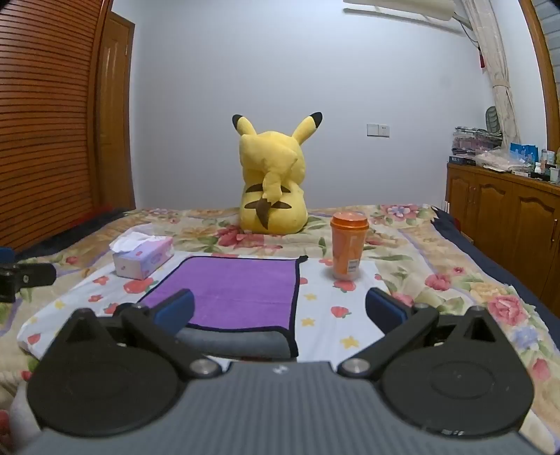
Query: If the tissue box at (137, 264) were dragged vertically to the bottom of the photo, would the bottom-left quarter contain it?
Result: Yes.
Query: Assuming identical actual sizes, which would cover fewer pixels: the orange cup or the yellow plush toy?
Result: The yellow plush toy.
